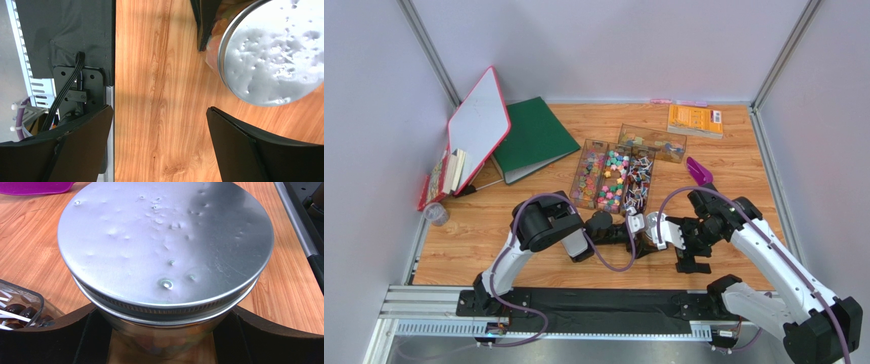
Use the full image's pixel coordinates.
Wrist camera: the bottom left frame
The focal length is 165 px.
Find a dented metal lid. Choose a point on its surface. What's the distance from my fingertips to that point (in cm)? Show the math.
Where the fingertips would meet: at (163, 295), depth ~ 14.9 cm
Dented metal lid: at (163, 238), depth ~ 6.1 cm
Ahead = object depth - fingertip depth = 6.1 - 14.9 = -8.8 cm
Right of the fingertips ~ 0.0 cm
Down from the fingertips ~ -3.2 cm
Distance = sqrt(ahead**2 + right**2 + down**2) = sqrt((-8.8)**2 + 0.0**2 + (-3.2)**2) = 9.4 cm
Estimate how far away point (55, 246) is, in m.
0.19
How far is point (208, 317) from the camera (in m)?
0.06
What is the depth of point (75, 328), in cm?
7.8
